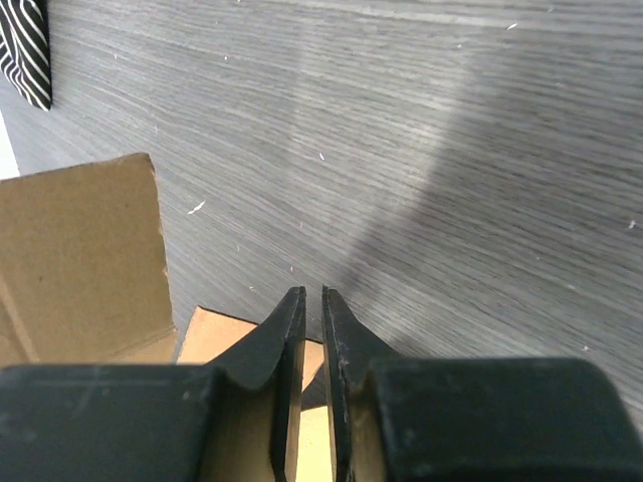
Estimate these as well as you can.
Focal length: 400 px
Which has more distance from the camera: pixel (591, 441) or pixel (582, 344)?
Pixel (582, 344).
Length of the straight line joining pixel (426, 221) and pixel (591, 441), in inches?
4.5 inches.
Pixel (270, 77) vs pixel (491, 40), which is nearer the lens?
Pixel (491, 40).
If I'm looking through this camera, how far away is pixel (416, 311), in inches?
6.2 inches.
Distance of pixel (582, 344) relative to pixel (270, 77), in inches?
5.9 inches.
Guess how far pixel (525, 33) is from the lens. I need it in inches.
4.0 inches.
